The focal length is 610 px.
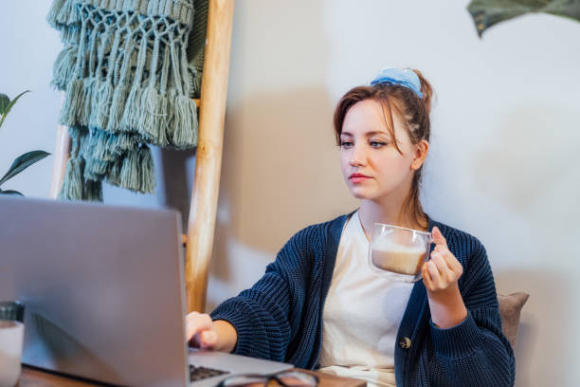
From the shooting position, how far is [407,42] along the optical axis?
1.37 metres

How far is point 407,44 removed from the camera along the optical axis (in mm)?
1373

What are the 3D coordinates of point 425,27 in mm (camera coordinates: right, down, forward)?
(300, -367, 1353)

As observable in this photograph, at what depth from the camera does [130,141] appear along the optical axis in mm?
1403

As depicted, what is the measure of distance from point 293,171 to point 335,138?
138 millimetres

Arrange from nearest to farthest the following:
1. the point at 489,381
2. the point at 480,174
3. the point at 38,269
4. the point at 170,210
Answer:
the point at 170,210 → the point at 38,269 → the point at 489,381 → the point at 480,174

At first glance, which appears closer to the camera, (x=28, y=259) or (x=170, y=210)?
(x=170, y=210)

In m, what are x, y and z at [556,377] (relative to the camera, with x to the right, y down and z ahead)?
(0.53, 0.37, 1.22)

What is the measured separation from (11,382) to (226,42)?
96cm

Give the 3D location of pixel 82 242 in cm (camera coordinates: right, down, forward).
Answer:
(-22, 5, 65)

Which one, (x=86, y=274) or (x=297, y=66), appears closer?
(x=86, y=274)

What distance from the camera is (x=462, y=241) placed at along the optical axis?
1.19m

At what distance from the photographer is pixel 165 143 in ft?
4.59

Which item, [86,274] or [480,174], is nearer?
[86,274]

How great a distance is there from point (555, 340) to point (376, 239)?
48 cm

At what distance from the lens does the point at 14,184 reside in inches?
76.2

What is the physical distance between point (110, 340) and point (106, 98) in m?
0.85

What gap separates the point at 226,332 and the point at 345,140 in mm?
451

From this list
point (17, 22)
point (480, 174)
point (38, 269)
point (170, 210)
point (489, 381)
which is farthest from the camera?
point (17, 22)

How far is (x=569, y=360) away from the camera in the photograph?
3.96 feet

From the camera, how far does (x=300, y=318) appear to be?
1.25m

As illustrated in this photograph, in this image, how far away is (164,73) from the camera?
1392 mm

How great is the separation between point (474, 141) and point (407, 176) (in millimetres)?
182
